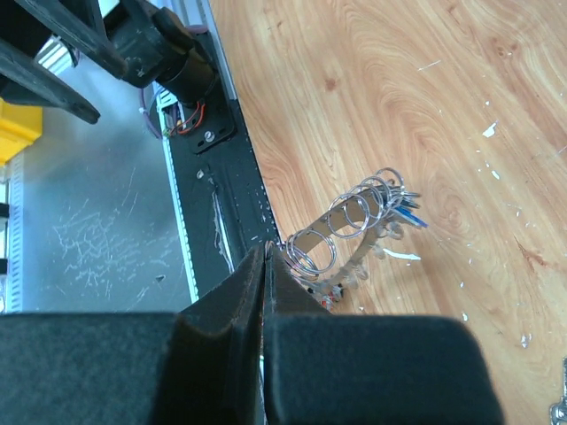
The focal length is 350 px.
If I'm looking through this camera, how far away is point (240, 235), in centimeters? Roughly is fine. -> 40 centimeters.
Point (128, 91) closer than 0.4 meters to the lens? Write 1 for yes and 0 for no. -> 0
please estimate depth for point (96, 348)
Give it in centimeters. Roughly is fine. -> 3 centimeters.
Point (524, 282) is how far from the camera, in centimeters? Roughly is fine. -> 27 centimeters.
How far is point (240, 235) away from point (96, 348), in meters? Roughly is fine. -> 0.37 meters.
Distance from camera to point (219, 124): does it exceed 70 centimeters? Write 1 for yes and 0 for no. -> 0
